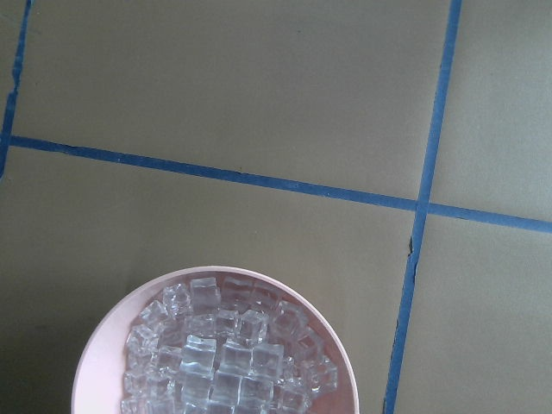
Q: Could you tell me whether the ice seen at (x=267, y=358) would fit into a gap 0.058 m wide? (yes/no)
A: yes
